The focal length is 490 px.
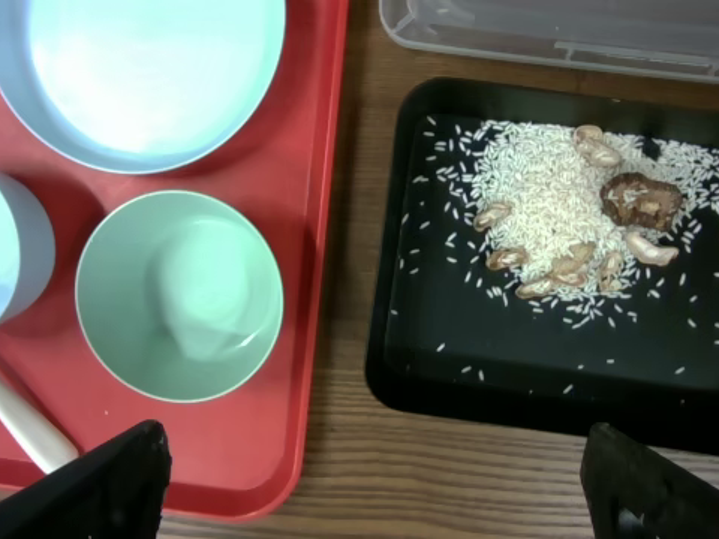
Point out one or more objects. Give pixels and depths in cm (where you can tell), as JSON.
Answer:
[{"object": "black tray", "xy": [409, 360], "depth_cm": 31.0}, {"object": "green bowl", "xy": [180, 294], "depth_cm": 31.9}, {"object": "clear tub", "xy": [619, 30]}, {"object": "white plate", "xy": [132, 75], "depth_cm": 30.8}]

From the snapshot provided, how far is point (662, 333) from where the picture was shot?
29.4 cm

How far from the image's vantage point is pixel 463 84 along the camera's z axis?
10.36 inches

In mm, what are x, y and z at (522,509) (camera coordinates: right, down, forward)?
(108, 159, 316)

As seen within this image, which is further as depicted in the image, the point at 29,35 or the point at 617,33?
the point at 29,35

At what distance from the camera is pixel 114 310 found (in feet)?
0.972

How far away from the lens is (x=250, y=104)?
0.293 metres

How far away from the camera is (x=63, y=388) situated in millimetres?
335

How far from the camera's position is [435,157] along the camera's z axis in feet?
0.976

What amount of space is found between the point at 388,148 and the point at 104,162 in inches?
6.94

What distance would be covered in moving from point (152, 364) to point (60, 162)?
14.6cm

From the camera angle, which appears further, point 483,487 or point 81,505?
point 483,487

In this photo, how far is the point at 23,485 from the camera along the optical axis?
331 millimetres

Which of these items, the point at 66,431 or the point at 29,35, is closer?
the point at 29,35

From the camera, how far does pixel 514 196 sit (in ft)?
0.960

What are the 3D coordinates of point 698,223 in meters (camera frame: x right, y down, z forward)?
(0.206, -0.028, 0.286)

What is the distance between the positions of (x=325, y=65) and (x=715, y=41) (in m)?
0.229

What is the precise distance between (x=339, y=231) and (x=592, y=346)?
0.573 feet
